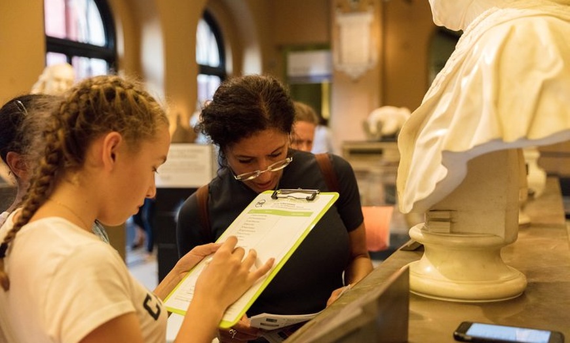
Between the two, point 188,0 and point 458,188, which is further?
point 188,0

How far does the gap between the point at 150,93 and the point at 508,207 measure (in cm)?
90

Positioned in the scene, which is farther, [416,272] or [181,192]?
[181,192]

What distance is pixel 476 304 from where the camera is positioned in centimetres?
139

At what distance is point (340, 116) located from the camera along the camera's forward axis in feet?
41.2

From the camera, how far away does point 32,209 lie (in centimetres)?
107

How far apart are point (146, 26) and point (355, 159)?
4.01 metres

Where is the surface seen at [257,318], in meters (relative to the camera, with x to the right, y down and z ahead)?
(-0.08, 0.40, 1.58)

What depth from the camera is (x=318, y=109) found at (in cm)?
1434

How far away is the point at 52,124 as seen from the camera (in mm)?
1113

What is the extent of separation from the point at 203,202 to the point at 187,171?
3460 millimetres

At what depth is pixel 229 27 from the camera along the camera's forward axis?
41.7ft

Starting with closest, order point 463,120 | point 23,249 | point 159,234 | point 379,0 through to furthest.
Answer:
point 23,249 < point 463,120 < point 159,234 < point 379,0

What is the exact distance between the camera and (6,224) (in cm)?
115

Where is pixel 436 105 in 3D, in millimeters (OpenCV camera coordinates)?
(359, -156, 1374)

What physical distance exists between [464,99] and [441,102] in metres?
0.09

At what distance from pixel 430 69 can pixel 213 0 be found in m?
4.89

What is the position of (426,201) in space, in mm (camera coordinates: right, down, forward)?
(335, 72, 1380)

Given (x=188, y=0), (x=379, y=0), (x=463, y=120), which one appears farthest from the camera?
(x=379, y=0)

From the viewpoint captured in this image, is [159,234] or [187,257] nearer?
[187,257]

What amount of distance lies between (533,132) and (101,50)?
8.66 m

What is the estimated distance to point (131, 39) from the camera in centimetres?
928

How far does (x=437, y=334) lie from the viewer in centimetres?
118
